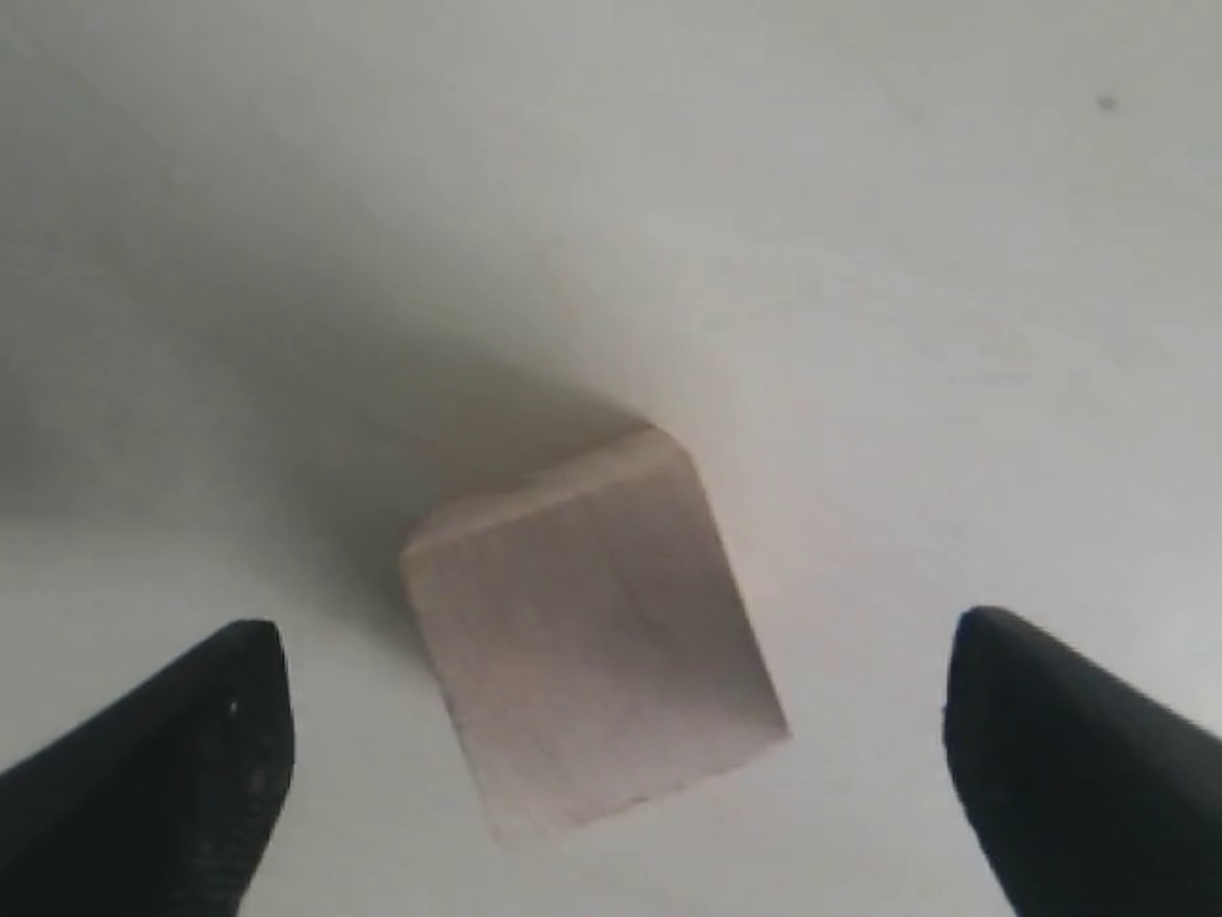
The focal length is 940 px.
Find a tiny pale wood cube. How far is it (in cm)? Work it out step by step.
Pixel: (592, 640)
Opposite edges: (444, 688), (733, 583)
Apparent size = sqrt((733 - 444)**2 + (688 - 583)**2) = 307 px
Physical size ~ 3.8 cm
Distance from the camera = focal length * physical size / apparent size = 940 * 3.8 / 307 = 11.6 cm
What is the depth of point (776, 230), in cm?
15.3
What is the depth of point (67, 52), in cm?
14.6
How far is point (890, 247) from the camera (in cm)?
15.4
